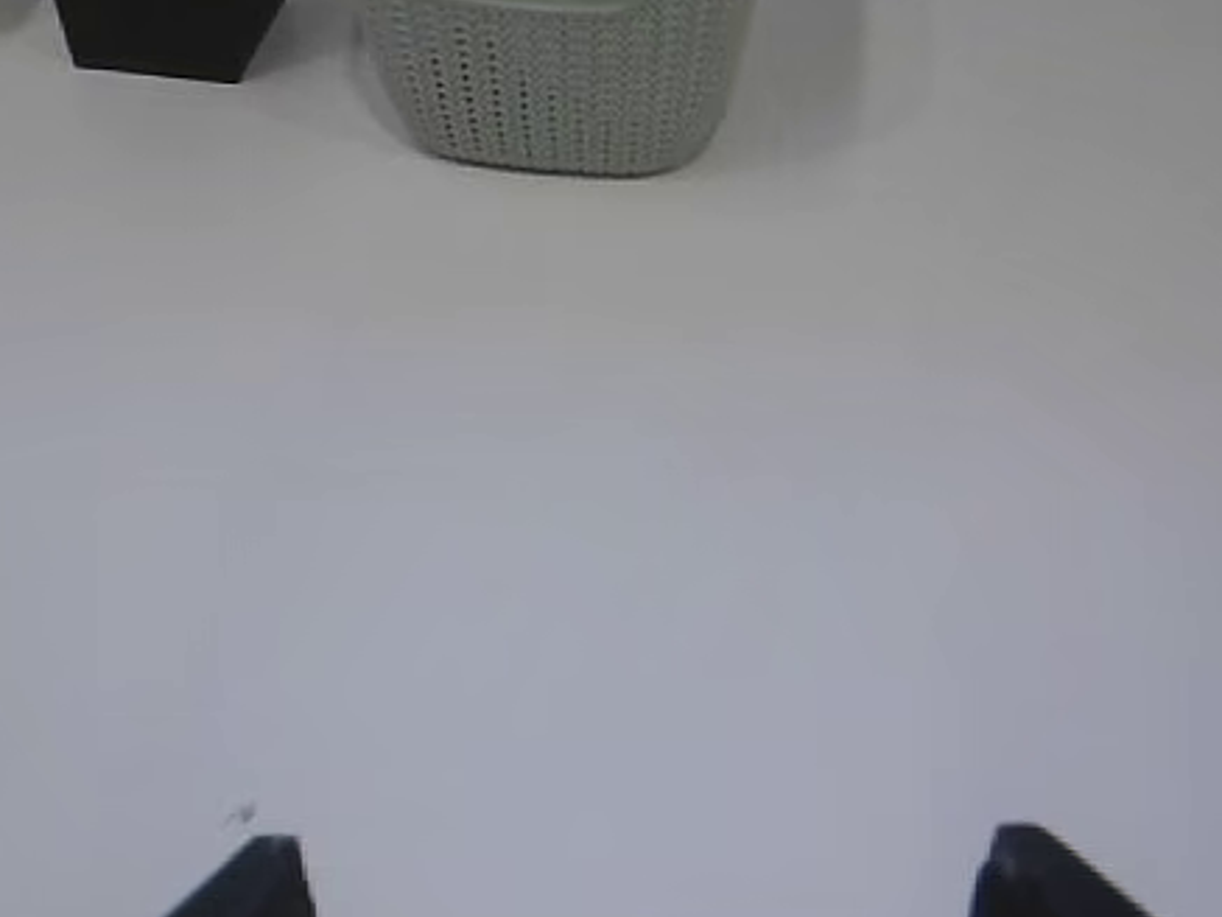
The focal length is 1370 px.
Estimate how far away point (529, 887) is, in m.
0.355
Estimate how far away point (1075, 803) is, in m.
0.375
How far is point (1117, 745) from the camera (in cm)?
38.6
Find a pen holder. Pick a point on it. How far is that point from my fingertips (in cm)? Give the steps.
Where the fingertips would meet: at (636, 868), depth ≈ 12.1 cm
Pen holder: at (552, 68), depth ≈ 49.4 cm
Ahead = object depth - fingertip depth = 49.4 - 12.1 = 37.3 cm
Right of the fingertips ≈ -3.4 cm
Down from the fingertips ≈ -20.9 cm
Total distance = √(ahead² + right² + down²) = √(37.3² + (-3.4)² + (-20.9)²) = 42.9 cm
